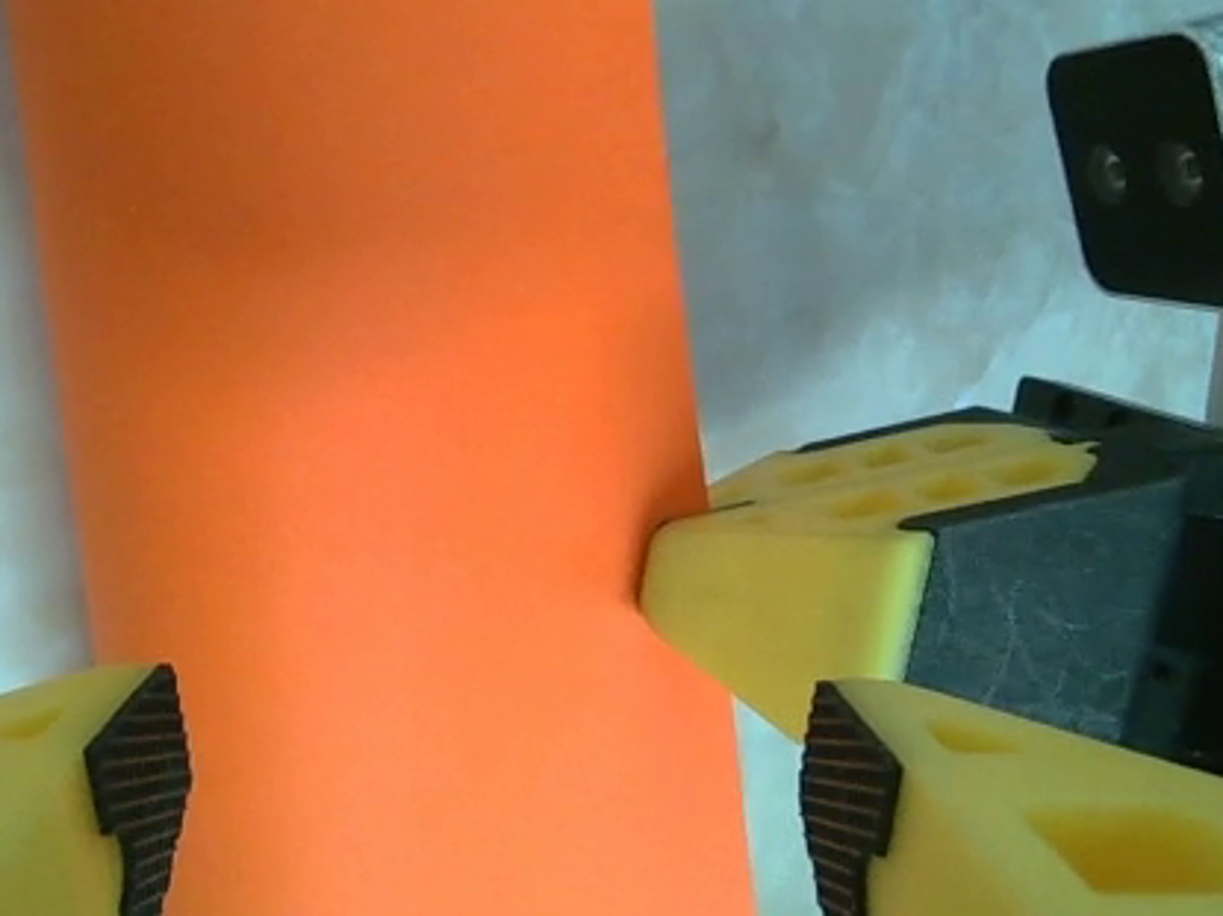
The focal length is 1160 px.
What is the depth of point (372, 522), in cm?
14.4
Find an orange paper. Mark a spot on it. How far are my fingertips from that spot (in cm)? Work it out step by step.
Where the fingertips would meet: pixel (497, 730), depth ≈ 9.4 cm
Orange paper: pixel (334, 39), depth ≈ 13.3 cm
Forward = object depth − fingertip depth = 13.3 − 9.4 = 3.9 cm
Right of the fingertips ≈ -1.8 cm
Down from the fingertips ≈ -6.5 cm
Distance = √(forward² + right² + down²) = √(3.9² + (-1.8)² + (-6.5)²) = 7.8 cm
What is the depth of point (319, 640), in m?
0.144
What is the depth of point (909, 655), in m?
0.142
